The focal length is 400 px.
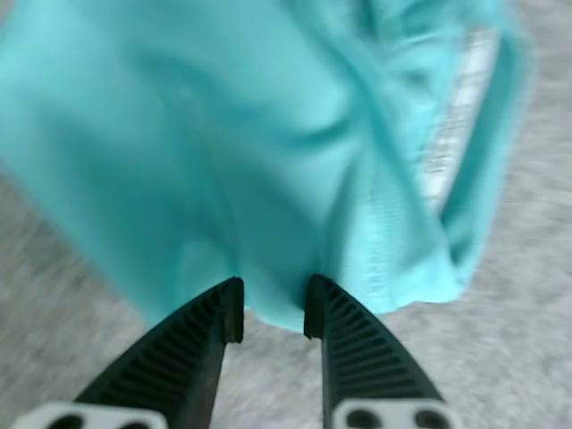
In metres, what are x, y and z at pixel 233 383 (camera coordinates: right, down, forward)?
(-0.022, 0.062, 0.149)

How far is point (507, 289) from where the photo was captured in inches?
6.22

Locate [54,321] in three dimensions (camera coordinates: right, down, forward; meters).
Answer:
(-0.088, 0.039, 0.149)

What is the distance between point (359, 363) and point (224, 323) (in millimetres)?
42

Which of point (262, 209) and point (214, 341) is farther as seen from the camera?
point (262, 209)

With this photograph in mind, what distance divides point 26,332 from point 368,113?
0.481ft

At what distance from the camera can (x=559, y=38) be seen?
164 millimetres

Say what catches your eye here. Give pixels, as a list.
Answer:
- teal shirt [269,161]

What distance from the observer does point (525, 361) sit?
15.7cm

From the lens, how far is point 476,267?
157 millimetres

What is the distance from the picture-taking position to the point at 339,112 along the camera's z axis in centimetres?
13.6

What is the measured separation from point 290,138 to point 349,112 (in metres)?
0.02

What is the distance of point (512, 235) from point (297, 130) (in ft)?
0.31

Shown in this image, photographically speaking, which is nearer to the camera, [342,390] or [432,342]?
[342,390]

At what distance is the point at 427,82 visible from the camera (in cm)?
13.7

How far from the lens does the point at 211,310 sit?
110 millimetres

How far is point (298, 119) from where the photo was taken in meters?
0.14
